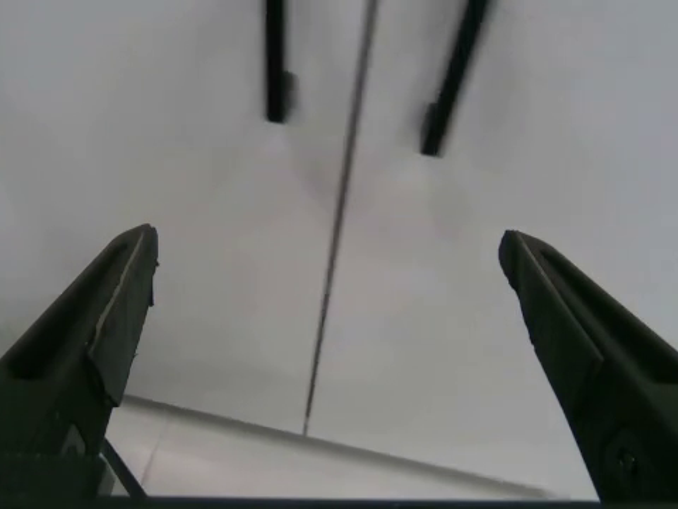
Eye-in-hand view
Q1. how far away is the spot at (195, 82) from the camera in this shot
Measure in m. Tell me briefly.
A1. The spot at (195, 82) sits 0.234 meters from the camera.

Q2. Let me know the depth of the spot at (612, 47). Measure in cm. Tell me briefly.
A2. The depth of the spot at (612, 47) is 19.4 centimeters.

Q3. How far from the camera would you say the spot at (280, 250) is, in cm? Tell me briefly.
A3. The spot at (280, 250) is at a depth of 32.4 centimeters.

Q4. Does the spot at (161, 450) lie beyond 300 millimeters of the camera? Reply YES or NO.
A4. YES

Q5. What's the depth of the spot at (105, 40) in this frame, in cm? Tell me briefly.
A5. From the viewpoint of this photo, the spot at (105, 40) is 22.3 centimeters away.

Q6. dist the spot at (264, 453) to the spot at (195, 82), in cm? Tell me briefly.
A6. The spot at (195, 82) lies at a distance from the spot at (264, 453) of about 52.2 centimeters.

